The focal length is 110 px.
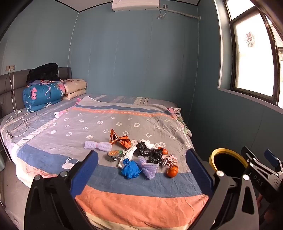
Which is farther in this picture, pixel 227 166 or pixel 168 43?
pixel 168 43

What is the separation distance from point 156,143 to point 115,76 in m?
1.678

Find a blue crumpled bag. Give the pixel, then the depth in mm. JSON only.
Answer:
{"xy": [130, 168], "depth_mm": 389}

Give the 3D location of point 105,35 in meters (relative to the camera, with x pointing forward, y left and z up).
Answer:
(1.569, 0.718, 1.667)

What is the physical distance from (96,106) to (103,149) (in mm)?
702

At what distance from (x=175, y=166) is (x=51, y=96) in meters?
1.595

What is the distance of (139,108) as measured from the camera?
1090 millimetres

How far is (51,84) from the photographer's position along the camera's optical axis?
1.060 meters

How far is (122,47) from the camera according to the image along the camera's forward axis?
5.356 feet

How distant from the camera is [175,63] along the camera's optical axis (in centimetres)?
160.5

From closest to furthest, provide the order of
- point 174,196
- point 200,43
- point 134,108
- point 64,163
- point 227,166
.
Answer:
point 174,196, point 64,163, point 227,166, point 134,108, point 200,43

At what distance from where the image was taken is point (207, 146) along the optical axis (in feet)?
3.326

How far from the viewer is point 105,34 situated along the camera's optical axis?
155.6 cm

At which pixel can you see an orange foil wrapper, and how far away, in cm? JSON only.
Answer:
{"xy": [118, 139], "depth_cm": 58.1}

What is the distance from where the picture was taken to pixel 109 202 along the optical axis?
26.0 cm

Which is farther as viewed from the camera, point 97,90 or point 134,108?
point 97,90

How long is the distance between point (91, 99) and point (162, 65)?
1.269 meters

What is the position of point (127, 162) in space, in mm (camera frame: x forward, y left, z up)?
(417, 57, -171)

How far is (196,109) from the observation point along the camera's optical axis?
5.025 ft
